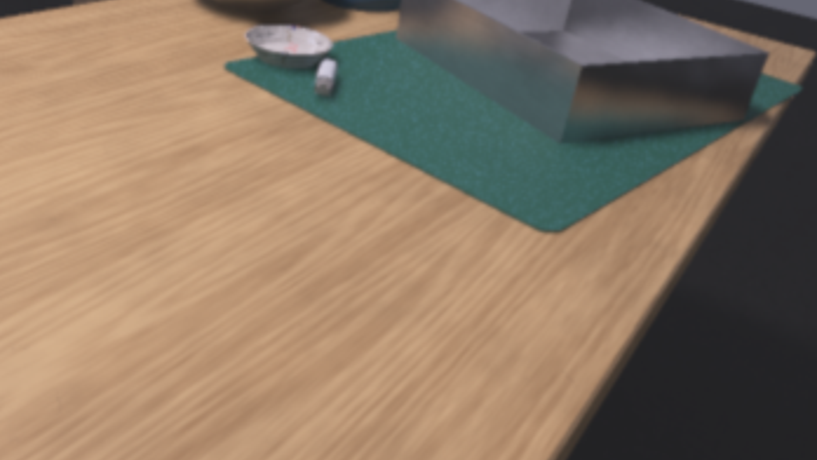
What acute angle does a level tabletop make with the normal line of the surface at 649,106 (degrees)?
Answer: 0
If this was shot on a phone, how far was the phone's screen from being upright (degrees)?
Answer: 30
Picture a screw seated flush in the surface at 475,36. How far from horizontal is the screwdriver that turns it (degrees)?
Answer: 0
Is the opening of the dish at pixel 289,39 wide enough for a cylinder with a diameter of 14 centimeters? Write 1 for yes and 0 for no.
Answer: 0
